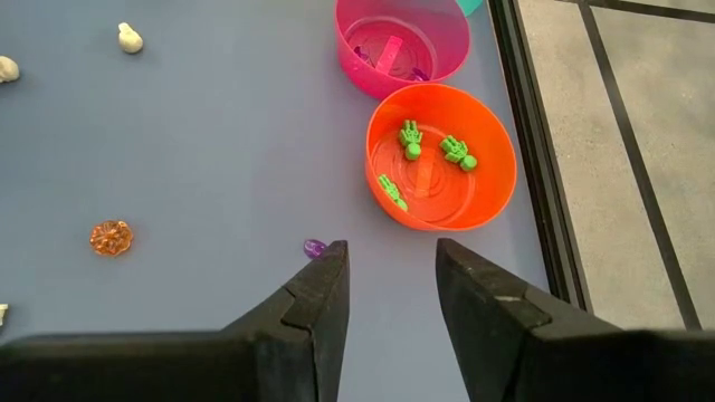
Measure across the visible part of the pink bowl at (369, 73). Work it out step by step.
Actual size ~ 11.1 cm
Edges: (337, 50), (468, 50)
Size in pixels = 468 - 337 = 131 px
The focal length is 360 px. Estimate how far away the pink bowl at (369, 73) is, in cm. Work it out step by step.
Depth = focal length * actual size / size in pixels = 360 * 11.1 / 131 = 30.5 cm
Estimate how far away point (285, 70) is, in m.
0.31
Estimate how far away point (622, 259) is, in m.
1.29
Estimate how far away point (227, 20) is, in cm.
31.5
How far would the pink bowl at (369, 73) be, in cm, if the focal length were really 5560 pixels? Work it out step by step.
Depth = focal length * actual size / size in pixels = 5560 * 11.1 / 131 = 471.1 cm
